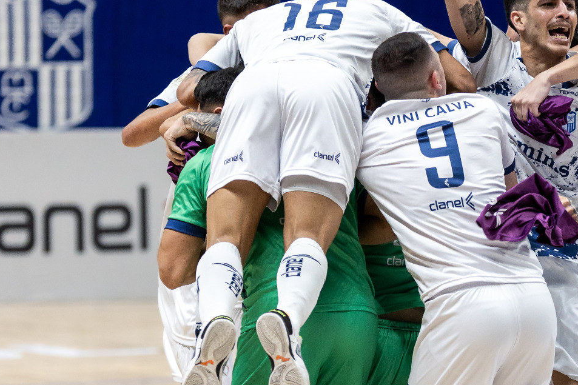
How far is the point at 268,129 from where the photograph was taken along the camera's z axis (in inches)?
327

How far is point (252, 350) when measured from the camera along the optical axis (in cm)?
793

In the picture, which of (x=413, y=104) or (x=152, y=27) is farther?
(x=152, y=27)

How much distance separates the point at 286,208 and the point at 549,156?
151cm

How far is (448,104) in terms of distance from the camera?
8.26m

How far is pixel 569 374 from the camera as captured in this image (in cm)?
902

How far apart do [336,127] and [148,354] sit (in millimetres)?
11279

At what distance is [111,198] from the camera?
24.7 metres

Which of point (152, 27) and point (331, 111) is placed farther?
point (152, 27)

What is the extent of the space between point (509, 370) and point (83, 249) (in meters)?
17.0

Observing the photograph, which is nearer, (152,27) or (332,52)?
(332,52)

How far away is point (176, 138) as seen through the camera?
947 centimetres

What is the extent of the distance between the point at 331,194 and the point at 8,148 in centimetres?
1684

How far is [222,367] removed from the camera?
309 inches

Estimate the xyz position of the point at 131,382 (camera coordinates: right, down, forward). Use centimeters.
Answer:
(-120, 145, 1713)

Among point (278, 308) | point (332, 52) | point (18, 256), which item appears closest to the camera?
point (278, 308)

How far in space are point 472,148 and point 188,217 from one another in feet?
3.84

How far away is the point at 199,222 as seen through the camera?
8.56 m

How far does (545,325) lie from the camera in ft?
25.7

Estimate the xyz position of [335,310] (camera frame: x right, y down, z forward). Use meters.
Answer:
(0.16, 0.42, 7.96)

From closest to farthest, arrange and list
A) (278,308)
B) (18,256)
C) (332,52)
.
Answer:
(278,308), (332,52), (18,256)

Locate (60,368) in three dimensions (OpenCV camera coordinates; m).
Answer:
(-1.83, 1.41, 18.09)

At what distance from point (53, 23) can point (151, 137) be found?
15946 mm
